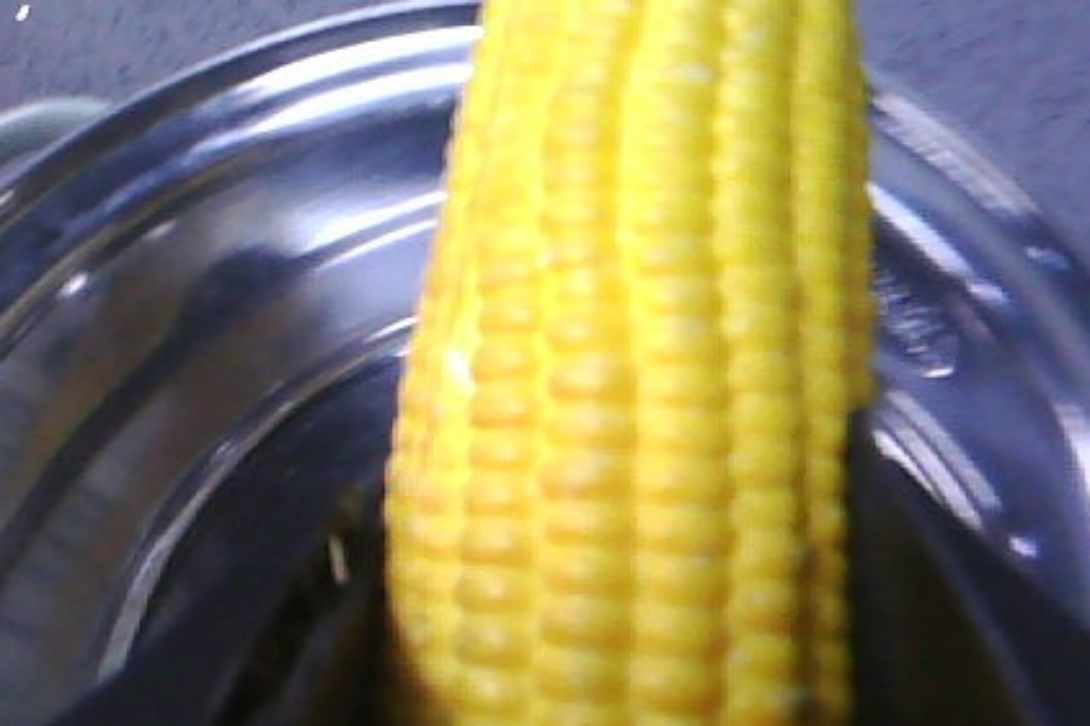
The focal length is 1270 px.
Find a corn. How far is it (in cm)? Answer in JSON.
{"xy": [636, 370], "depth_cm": 10.1}
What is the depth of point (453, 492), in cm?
10.2
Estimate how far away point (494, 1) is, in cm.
12.7
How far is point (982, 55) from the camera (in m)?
0.403
